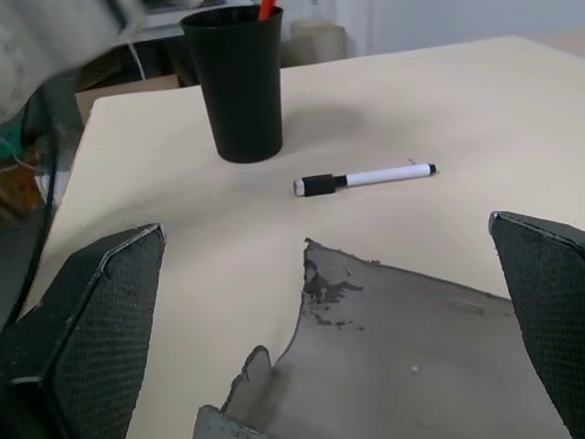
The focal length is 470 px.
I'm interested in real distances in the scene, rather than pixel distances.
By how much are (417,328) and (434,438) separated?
47 millimetres

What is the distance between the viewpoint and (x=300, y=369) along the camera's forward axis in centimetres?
21.6

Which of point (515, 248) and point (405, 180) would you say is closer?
point (515, 248)

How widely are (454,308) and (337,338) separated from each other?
2.22 inches

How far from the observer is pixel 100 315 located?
0.220 ft

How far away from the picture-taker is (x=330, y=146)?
0.41 m

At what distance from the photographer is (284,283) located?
26.7 centimetres

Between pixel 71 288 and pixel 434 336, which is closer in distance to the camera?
pixel 71 288

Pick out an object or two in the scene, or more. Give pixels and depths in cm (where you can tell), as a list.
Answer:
- cup [240,82]
- red cap [266,1]: 35.1 cm

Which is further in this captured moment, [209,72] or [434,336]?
[209,72]

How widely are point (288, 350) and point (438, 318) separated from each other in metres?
0.07

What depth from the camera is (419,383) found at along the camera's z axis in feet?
0.67

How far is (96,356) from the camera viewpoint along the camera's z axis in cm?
6.5

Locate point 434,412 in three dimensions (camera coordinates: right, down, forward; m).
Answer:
(0.058, 0.080, 0.193)

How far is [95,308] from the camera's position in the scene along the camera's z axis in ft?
0.21

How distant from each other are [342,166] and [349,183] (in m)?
0.04

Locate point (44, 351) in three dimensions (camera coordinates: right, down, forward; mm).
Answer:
(-30, 16, 56)

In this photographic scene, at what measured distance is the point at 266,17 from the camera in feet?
1.16
